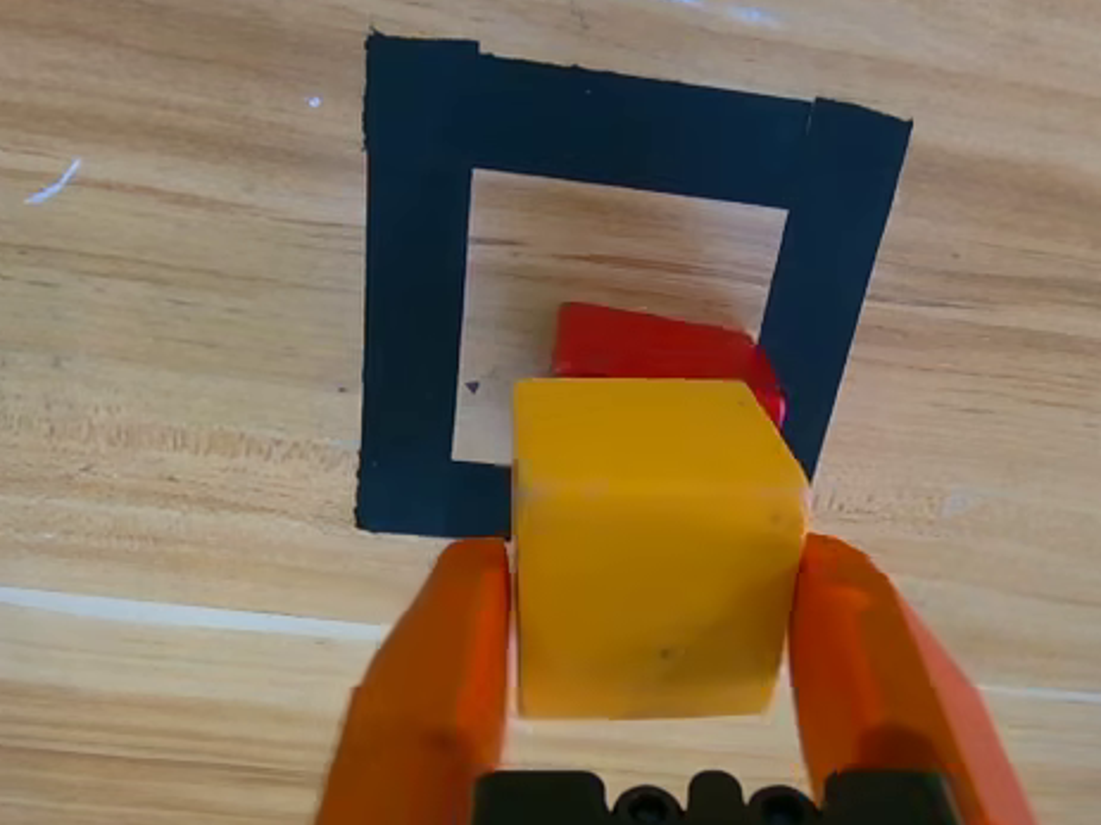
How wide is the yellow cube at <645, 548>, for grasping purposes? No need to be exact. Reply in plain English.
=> roughly 40 mm
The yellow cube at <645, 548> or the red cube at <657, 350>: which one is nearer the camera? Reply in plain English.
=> The yellow cube is nearer the lens.
